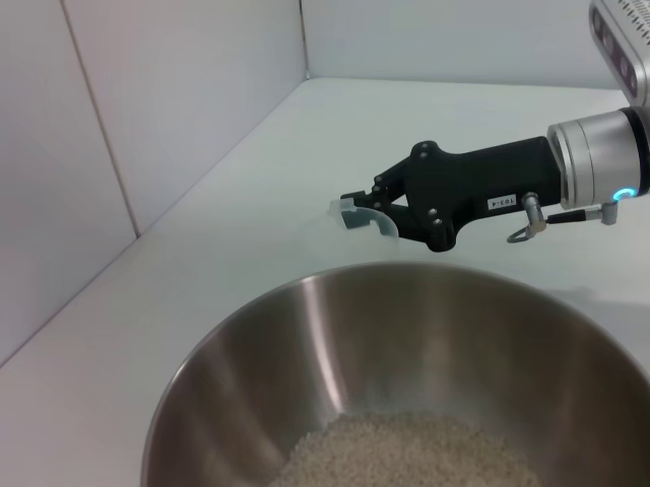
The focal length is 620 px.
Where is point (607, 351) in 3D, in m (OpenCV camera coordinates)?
(0.134, 0.049, 0.289)

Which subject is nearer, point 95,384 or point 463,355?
point 463,355

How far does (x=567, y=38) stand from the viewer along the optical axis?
0.703 m

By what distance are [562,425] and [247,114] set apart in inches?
19.96

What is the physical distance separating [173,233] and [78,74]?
159mm

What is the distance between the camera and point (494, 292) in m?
0.336

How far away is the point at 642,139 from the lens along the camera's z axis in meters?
0.345

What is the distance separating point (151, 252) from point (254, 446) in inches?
10.40

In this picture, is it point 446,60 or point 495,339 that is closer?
point 495,339

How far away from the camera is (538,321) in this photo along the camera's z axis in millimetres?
321

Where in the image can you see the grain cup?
(363,214)

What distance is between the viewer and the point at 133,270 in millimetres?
527

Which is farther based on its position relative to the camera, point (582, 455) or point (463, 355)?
point (463, 355)

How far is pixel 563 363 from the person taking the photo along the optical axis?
0.313m

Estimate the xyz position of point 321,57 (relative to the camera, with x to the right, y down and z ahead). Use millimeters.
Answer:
(4, -252, 826)

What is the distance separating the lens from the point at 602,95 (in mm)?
700

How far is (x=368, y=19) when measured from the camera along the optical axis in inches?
30.45

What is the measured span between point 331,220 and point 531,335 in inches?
10.22
